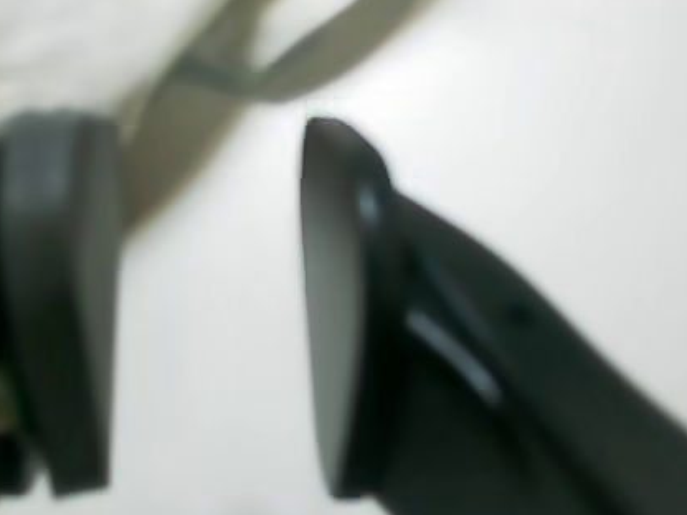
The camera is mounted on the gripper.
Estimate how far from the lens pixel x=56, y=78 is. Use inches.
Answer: It's roughly 6.9 inches from the lens.
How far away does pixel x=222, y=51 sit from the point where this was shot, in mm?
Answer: The camera is 188 millimetres from pixel x=222, y=51.
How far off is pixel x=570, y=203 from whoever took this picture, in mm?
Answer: Pixel x=570, y=203 sits about 187 millimetres away.
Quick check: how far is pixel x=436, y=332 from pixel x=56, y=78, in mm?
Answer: approx 121 millimetres
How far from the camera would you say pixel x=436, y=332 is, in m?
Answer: Roughly 0.083 metres from the viewpoint.
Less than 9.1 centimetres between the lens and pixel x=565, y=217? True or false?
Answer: false
